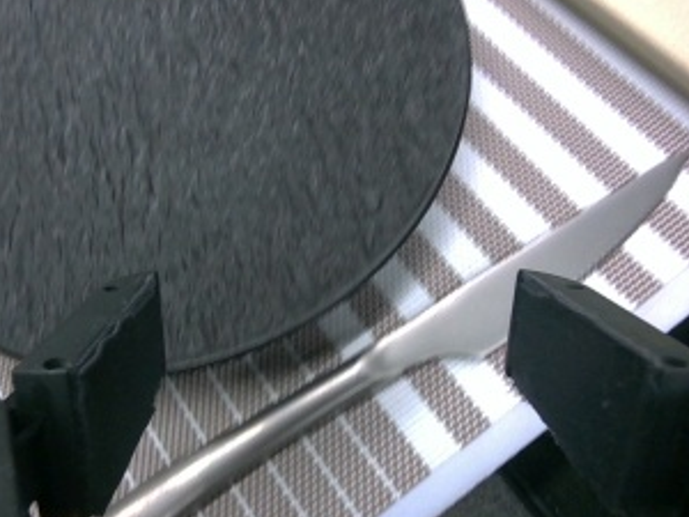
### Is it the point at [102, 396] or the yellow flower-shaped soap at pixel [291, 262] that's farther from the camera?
no yellow flower-shaped soap in view

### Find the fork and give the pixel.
not found

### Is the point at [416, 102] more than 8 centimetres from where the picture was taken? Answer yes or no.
yes

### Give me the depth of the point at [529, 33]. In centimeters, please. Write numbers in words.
nineteen centimetres

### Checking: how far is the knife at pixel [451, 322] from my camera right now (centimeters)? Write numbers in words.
sixteen centimetres

